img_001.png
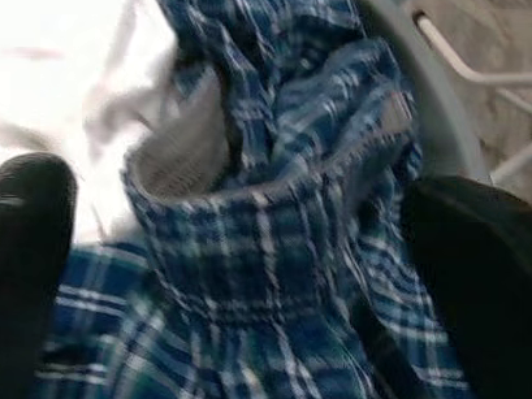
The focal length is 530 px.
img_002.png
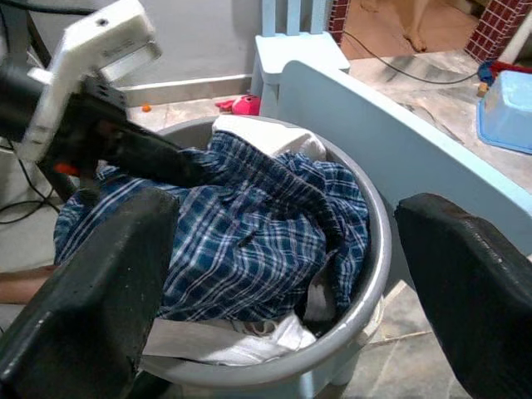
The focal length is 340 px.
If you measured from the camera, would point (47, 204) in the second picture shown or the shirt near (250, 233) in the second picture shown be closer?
the shirt near (250, 233) in the second picture shown
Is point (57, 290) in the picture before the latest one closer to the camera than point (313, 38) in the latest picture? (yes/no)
yes
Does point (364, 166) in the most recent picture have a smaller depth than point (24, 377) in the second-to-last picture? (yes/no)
no
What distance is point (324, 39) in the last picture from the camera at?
around 112.6 centimetres
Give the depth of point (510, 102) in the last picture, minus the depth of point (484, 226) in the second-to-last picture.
98.6 centimetres
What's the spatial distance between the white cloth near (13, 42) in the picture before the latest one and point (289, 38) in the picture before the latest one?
around 10.9 centimetres
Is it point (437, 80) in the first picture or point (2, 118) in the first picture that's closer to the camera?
point (2, 118) in the first picture
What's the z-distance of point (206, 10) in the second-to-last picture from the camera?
around 19.8 centimetres
